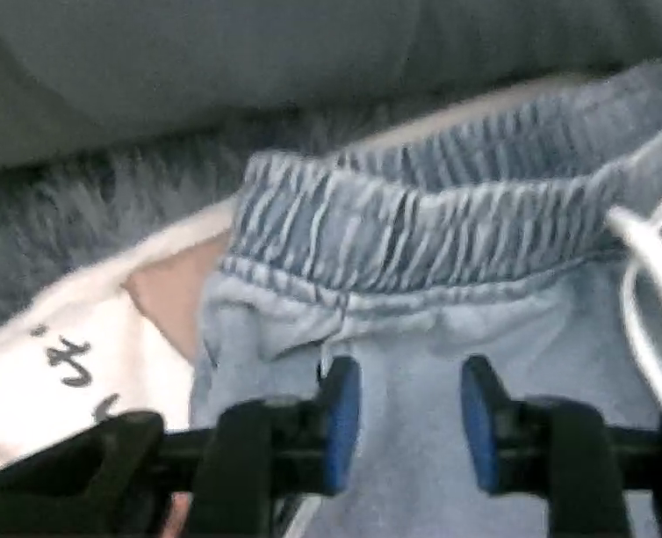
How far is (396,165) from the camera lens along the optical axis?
0.222 meters

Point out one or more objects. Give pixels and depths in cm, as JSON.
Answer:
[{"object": "elastic waistband", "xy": [413, 223], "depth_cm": 20.3}]

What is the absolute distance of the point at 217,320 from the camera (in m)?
0.208

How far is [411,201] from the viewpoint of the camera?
20.0cm

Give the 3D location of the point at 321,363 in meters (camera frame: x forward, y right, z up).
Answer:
(0.216, -0.003, -0.031)

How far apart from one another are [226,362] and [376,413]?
2.12 inches

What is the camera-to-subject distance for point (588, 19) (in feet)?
0.650

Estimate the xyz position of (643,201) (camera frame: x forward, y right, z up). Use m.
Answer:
(0.215, 0.112, 0.023)

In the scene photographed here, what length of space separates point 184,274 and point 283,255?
0.052 metres

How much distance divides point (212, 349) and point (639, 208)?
6.16 inches

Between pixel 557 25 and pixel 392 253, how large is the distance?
0.312 feet

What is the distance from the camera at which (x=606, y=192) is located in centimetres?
21.0

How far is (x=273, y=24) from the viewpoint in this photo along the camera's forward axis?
183 mm

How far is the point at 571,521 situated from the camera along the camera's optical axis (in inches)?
2.61

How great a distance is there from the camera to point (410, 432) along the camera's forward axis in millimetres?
221
